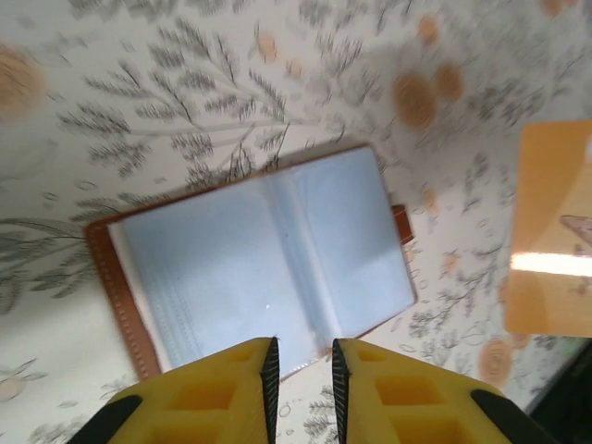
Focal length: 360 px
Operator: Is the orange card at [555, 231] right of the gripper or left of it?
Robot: Right.
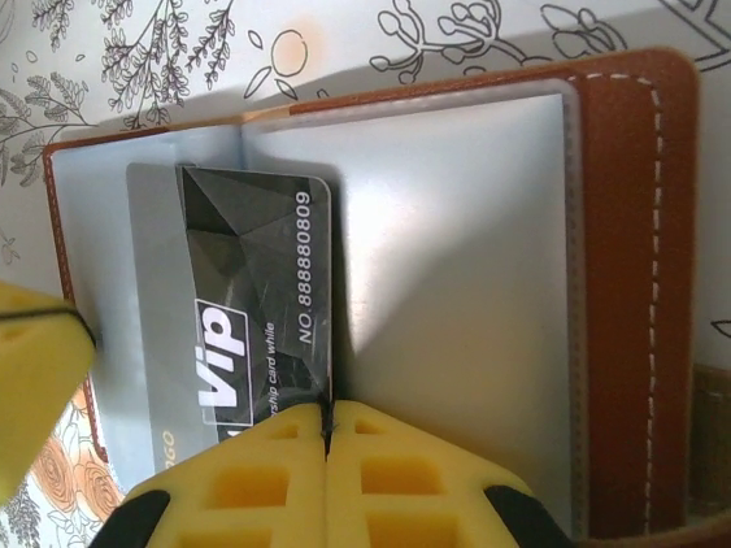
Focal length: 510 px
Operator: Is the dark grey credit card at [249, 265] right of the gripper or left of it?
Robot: Left.
